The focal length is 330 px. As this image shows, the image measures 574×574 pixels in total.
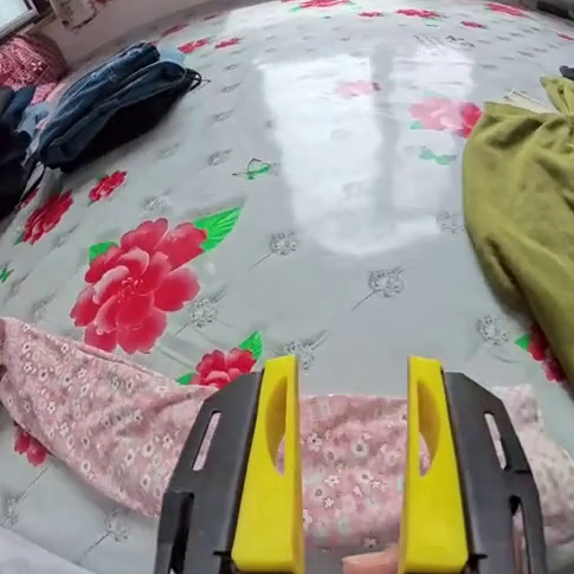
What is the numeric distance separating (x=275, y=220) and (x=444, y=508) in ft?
1.04

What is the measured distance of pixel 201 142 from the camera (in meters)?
0.48

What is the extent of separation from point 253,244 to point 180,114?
39.2cm

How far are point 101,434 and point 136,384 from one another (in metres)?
0.05

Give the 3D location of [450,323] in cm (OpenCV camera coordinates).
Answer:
(13.0, 2.5, 24.3)

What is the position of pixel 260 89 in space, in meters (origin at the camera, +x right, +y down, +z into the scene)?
(-0.054, -0.348, 0.546)

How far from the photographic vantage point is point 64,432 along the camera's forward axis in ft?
0.80

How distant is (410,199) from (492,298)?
135 millimetres

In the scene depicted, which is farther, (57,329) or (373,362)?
(57,329)

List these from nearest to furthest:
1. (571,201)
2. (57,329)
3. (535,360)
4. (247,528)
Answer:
(247,528)
(535,360)
(571,201)
(57,329)

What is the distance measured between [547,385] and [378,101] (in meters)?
0.44

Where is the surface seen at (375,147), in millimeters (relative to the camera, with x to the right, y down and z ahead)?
(102, -175, 388)

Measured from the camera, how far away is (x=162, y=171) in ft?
1.50

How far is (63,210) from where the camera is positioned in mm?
494

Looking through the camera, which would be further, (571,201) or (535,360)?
(571,201)

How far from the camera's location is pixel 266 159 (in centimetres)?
41.2

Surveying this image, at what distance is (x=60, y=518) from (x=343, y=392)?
290 millimetres

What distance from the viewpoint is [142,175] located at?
1.537 feet

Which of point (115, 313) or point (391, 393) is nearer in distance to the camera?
point (391, 393)

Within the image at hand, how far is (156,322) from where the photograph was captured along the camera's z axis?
30.9 centimetres

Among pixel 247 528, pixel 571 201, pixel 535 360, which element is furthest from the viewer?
pixel 571 201

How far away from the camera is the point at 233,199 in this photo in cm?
38.0

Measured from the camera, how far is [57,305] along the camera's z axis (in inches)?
14.48
